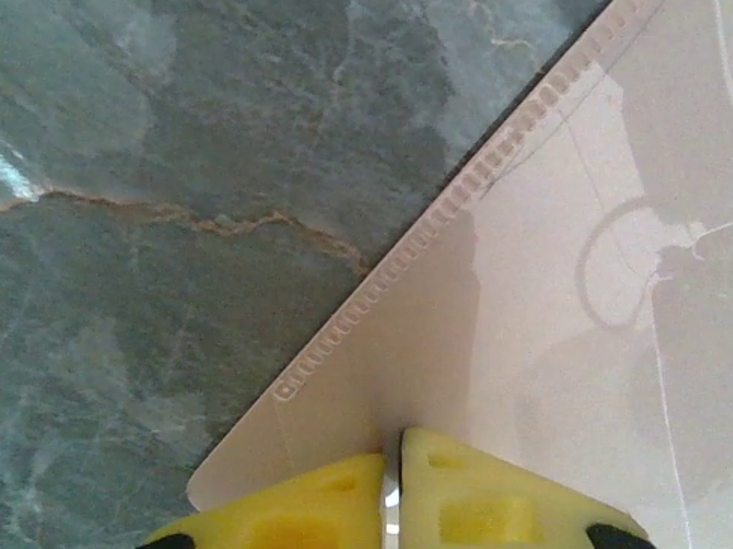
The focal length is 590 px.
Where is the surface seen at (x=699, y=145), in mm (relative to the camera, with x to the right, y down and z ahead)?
(46, -18, 79)

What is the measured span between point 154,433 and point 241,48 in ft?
0.182

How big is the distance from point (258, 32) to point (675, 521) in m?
0.111

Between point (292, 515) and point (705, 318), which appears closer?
point (292, 515)

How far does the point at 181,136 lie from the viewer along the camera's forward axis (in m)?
0.069

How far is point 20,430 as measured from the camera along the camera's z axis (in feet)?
0.275

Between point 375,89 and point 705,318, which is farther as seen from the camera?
point 705,318

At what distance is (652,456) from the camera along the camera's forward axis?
103mm

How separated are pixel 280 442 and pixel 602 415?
0.171ft

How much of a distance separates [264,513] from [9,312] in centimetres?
4.1

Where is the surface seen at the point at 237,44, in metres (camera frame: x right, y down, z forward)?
(-0.015, -0.026, 0.065)

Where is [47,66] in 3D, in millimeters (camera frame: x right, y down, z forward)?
(-35, -23, 64)

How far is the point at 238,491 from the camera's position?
9.4 centimetres

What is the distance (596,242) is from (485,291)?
0.017 metres

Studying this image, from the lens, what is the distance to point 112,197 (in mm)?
71

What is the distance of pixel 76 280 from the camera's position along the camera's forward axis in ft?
0.247

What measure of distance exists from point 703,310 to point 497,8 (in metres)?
0.058

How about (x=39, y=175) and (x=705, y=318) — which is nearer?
(x=39, y=175)

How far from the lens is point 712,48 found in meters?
0.073

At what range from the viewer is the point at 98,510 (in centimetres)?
9.2

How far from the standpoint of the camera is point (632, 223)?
0.082 m
